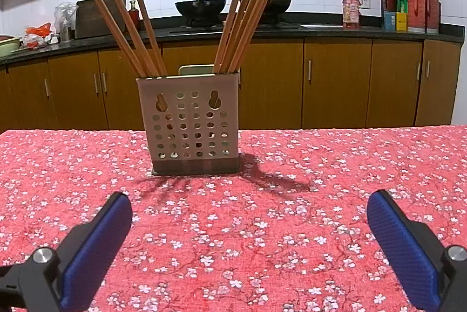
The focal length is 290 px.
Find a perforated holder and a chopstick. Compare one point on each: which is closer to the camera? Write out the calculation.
Perforated holder: pixel (190, 115), depth ≈ 36.9 cm
Chopstick: pixel (226, 31), depth ≈ 31.2 cm
Compare the depths: 31.2 < 36.9
Closer to the camera: chopstick
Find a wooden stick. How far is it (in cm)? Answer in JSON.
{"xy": [102, 8], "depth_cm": 27.4}
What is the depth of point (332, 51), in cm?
150.8
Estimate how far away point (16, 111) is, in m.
1.454
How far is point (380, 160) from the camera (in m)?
0.428
